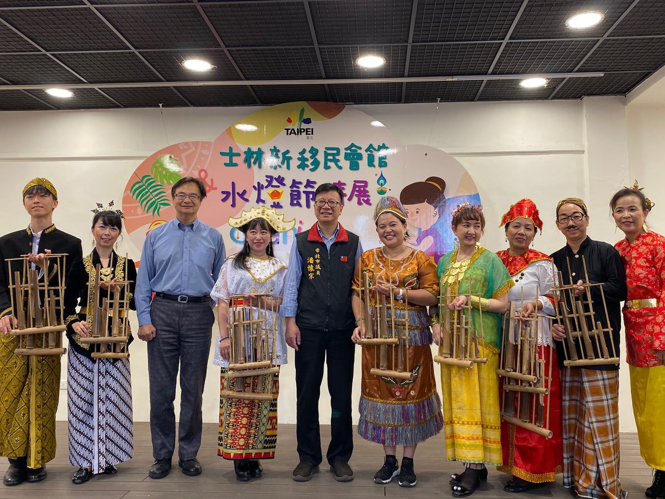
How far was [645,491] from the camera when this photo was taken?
3.05 m

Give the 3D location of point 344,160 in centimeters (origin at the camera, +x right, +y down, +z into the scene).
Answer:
(11, -80, 506)

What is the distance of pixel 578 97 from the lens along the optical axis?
5.06m

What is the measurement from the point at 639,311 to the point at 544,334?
52 cm

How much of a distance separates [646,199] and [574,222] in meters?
0.47

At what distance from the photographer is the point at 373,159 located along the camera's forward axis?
5.04 meters

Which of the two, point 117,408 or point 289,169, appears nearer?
point 117,408

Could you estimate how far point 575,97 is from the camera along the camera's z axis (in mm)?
5057

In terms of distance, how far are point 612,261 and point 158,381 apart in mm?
2620

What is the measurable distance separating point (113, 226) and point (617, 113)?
430 centimetres

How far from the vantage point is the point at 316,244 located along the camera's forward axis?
10.8 feet

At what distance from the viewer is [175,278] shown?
11.0 feet

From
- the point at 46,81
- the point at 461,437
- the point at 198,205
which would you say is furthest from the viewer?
the point at 46,81

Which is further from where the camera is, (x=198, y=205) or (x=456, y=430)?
(x=198, y=205)

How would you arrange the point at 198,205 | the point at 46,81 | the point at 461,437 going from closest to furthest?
the point at 461,437 → the point at 198,205 → the point at 46,81

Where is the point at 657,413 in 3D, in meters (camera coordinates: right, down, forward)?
(1.66, 0.84, 2.84)

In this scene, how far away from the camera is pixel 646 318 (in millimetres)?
2881

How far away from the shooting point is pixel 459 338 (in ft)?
9.46

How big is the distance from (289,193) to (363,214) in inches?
27.5

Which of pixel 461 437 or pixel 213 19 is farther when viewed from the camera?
pixel 213 19

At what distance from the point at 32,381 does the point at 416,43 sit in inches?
130

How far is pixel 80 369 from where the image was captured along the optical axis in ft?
10.8

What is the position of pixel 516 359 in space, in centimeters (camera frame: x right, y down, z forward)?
(95, 57, 289)
